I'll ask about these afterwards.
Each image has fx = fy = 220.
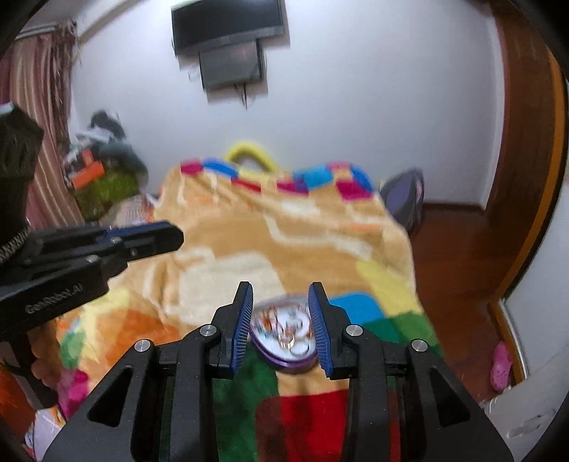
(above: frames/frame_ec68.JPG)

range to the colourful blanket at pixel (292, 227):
44.4 cm
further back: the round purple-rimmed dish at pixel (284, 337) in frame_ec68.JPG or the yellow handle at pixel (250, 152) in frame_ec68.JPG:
The yellow handle
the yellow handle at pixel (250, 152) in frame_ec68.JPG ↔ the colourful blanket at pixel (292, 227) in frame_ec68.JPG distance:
113.9 cm
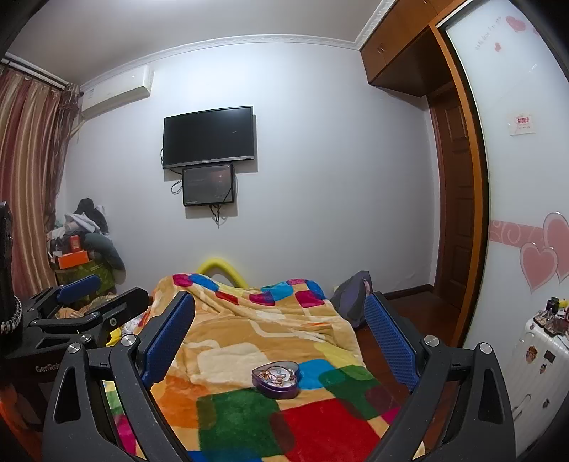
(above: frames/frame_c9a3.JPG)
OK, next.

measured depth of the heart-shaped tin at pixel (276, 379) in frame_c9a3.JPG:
38.3 cm
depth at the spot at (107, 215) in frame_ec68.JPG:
106.0 cm
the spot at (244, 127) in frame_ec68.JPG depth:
135.3 cm
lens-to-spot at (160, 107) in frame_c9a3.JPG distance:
149.8 cm
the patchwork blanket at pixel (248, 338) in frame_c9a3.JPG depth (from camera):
55.2 cm
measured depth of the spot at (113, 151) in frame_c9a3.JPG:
151.0 cm
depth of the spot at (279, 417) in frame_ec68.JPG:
16.4 cm
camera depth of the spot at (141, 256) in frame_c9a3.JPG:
165.6 cm
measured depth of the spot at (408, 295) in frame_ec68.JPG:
30.1 cm
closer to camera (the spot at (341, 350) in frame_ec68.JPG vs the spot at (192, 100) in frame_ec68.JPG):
The spot at (341, 350) in frame_ec68.JPG
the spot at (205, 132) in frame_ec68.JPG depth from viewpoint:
138.6 cm
